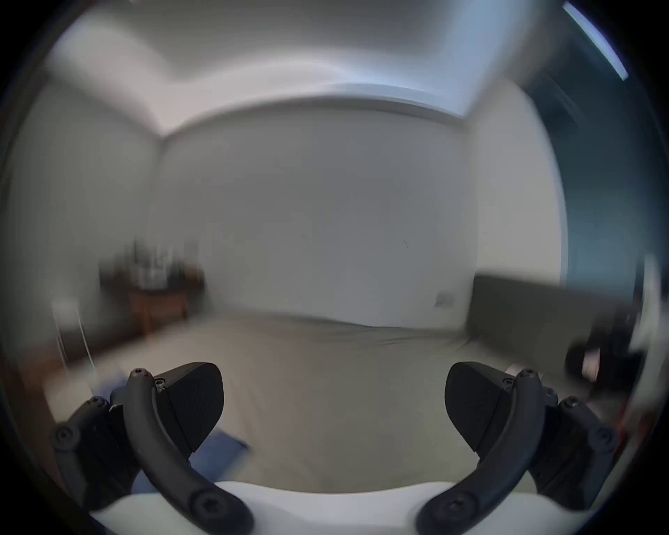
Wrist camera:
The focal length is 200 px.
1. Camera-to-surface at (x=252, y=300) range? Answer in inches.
approx. 57.0 inches
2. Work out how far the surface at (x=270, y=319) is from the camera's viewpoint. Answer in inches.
approx. 43.6 inches
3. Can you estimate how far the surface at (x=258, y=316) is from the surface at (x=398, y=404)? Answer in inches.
approx. 34.5 inches
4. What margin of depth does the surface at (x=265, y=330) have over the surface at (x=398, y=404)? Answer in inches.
approx. 13.4 inches
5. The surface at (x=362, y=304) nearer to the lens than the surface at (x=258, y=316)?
no
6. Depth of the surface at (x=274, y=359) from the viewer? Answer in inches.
approx. 28.3 inches
